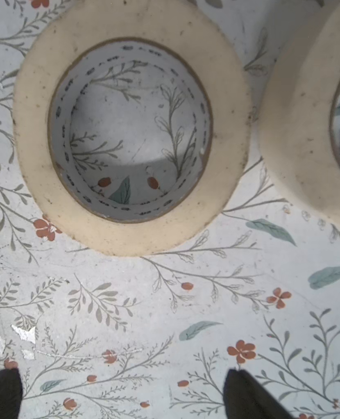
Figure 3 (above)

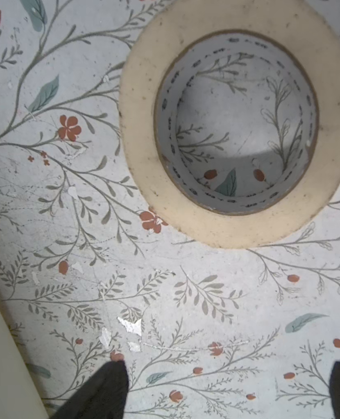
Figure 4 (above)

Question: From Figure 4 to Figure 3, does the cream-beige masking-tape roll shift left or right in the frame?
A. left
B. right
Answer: A

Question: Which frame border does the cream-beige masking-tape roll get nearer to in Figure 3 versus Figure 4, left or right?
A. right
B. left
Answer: B

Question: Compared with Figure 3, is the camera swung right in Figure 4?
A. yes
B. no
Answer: B

